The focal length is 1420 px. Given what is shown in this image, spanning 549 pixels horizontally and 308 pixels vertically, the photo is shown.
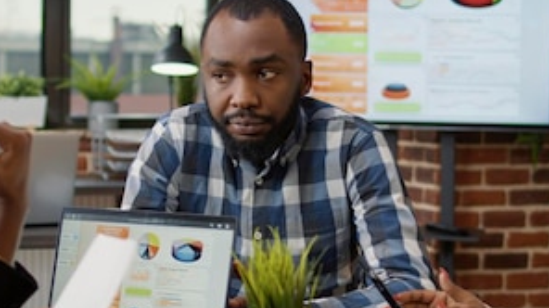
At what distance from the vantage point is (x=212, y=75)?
106 inches

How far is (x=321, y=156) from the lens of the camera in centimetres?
274

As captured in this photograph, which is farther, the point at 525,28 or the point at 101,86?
the point at 101,86

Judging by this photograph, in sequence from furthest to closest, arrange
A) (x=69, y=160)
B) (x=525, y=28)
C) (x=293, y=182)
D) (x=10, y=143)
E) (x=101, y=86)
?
(x=101, y=86)
(x=525, y=28)
(x=69, y=160)
(x=293, y=182)
(x=10, y=143)

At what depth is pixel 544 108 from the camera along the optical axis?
18.7 ft

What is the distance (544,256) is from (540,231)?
11cm

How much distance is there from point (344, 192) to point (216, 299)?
613 mm

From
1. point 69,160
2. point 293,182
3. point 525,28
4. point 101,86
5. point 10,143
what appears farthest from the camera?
point 101,86

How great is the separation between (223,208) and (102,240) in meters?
1.15

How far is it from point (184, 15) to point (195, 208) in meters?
4.66

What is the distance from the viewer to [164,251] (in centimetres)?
221

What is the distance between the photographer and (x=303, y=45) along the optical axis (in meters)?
2.75

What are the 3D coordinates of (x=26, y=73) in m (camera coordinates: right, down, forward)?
(-1.24, -0.41, 7.12)

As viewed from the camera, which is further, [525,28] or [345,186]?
[525,28]

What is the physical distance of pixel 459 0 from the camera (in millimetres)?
5720

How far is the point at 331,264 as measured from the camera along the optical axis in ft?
8.94

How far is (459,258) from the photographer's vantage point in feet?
19.5

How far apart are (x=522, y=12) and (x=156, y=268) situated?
3.75 meters

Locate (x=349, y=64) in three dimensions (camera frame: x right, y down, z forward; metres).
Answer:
(0.31, -0.37, 5.84)

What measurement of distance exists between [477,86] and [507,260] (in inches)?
31.3

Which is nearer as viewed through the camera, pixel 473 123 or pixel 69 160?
pixel 69 160

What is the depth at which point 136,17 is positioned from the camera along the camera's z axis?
24.0 ft

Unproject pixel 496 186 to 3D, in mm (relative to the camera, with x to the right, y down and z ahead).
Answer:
(926, 136, 5966)
